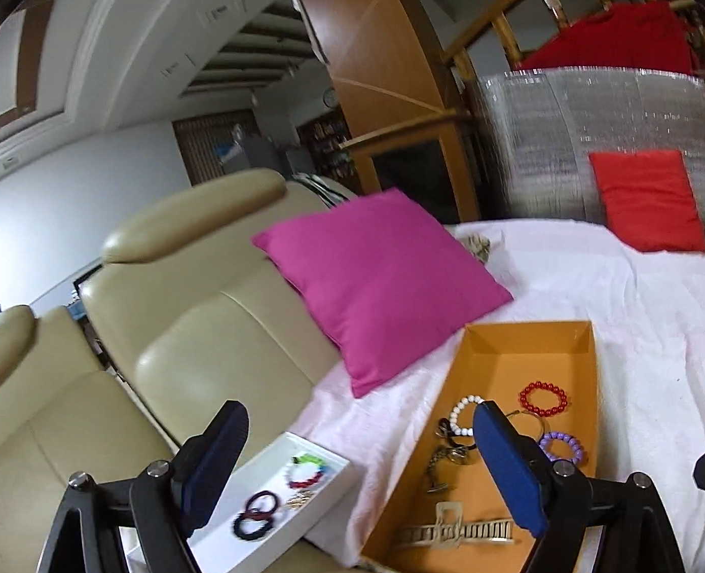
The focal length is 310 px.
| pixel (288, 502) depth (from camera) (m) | 0.328 |
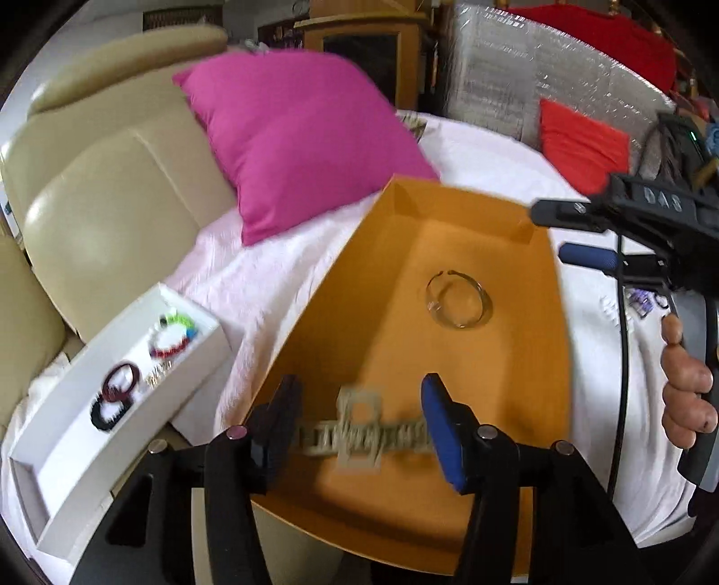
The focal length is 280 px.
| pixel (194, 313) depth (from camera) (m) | 0.228 |
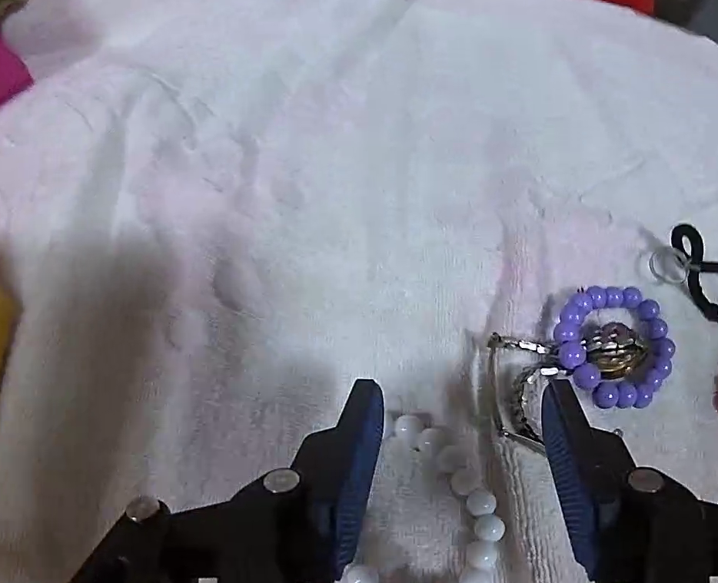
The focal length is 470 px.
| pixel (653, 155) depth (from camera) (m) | 0.233 |
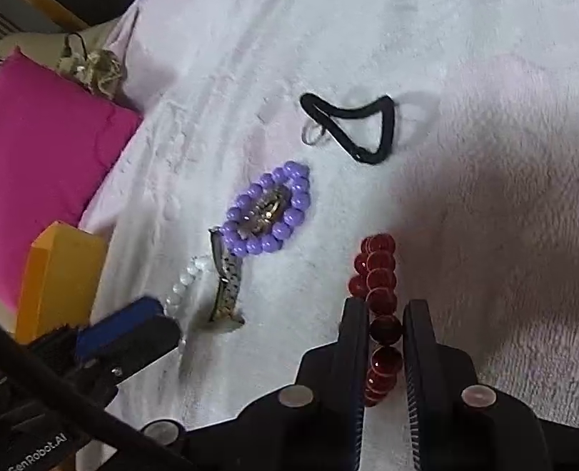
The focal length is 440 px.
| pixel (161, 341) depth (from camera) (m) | 0.203 |
